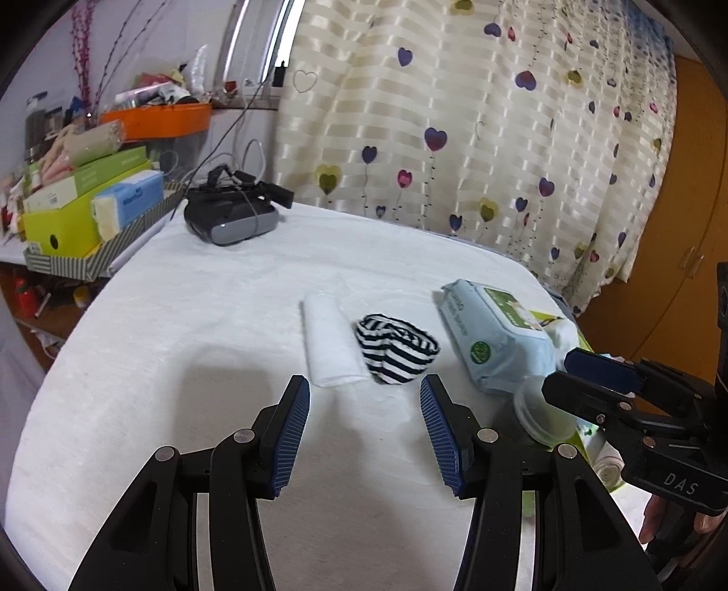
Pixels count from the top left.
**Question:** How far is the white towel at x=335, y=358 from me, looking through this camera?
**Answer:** 234 mm.

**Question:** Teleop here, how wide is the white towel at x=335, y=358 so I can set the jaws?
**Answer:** Around 45 mm, I'd say.

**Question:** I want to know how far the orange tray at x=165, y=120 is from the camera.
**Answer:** Looks like 383 mm.

